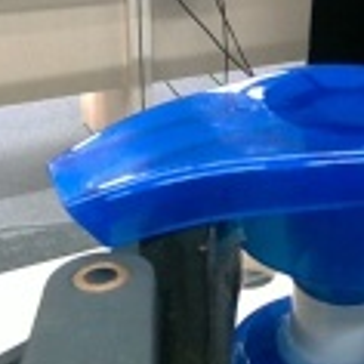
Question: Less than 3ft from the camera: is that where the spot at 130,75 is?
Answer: No.

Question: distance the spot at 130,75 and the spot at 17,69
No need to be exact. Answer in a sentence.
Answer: The 3D distance between the spot at 130,75 and the spot at 17,69 comes to 1ft.

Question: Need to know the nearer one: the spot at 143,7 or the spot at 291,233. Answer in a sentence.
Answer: Of the spot at 143,7 and the spot at 291,233, the lower depth value goes to the spot at 291,233.

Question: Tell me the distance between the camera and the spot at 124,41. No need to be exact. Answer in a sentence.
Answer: Measured from the camera, the spot at 124,41 is 6ft away.

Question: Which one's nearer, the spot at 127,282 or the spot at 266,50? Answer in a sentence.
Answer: From the camera's viewpoint, the closer of the spot at 127,282 and the spot at 266,50 is the spot at 127,282.

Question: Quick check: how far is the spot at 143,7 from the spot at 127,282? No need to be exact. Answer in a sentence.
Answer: The direct distance between the spot at 143,7 and the spot at 127,282 works out to 5ft.

